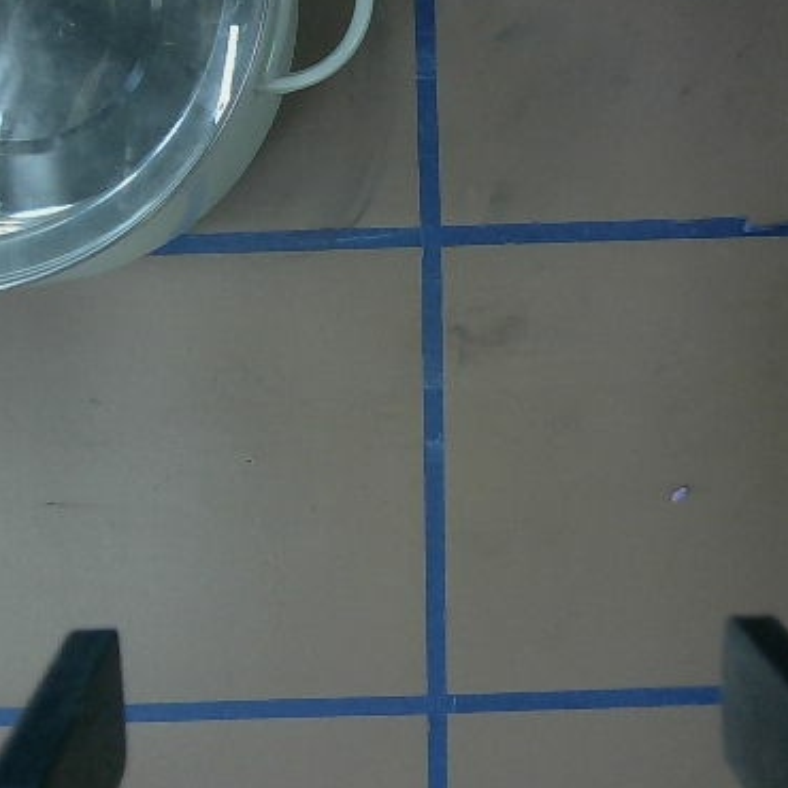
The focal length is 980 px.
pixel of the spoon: Not visible
